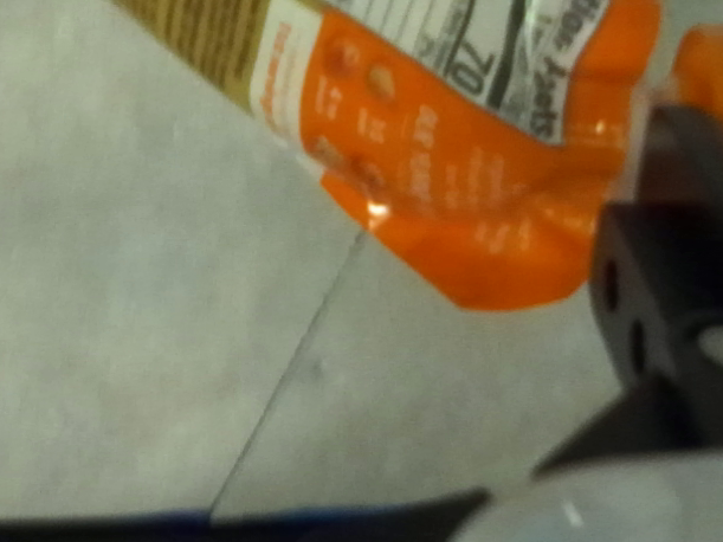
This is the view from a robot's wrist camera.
What depth would a depth sensor at the camera report for the surface at (109,122)? Measure in inches. 17.4 in
Say the depth of the surface at (146,109). Measure in inches. 17.6 in
Guess how far the surface at (53,233) is from the lens. Measure in inches. 18.3 in
how far apart the surface at (135,389) and the surface at (432,473)
Measure in inches. 7.9 in
How far off is the surface at (135,389) from whoever took this picture? Measure in inches. 21.3 in
distance from camera to the surface at (507,473)? Measure in inches. 28.0 in
Depth check: which is nearer the camera, the surface at (701,86) or the surface at (432,473)? the surface at (701,86)
